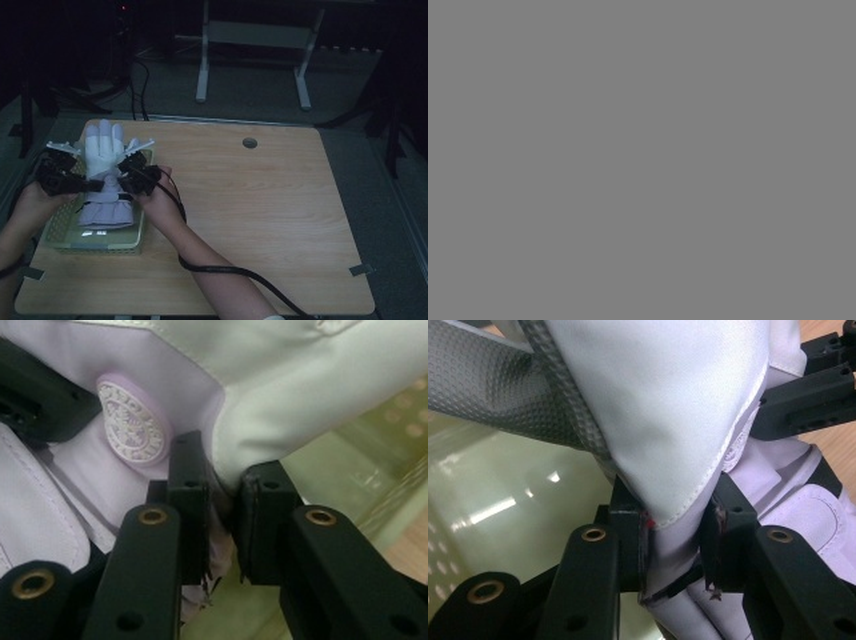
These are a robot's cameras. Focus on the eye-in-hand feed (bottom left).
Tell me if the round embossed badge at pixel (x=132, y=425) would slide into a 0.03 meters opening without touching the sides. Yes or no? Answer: yes
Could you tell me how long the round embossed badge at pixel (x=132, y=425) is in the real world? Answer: About 0.028 meters, I think.
